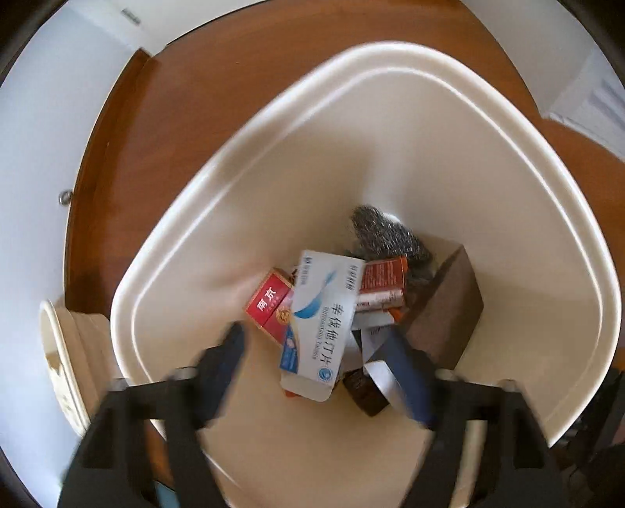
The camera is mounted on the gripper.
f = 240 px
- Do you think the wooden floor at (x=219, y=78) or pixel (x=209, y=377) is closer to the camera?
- Pixel (x=209, y=377).
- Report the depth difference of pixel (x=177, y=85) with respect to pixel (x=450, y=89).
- 341 millimetres.
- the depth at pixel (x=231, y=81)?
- 386 millimetres.
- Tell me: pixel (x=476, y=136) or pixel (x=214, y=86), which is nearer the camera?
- Pixel (x=476, y=136).
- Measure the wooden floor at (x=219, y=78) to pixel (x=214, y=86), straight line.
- 28 millimetres.
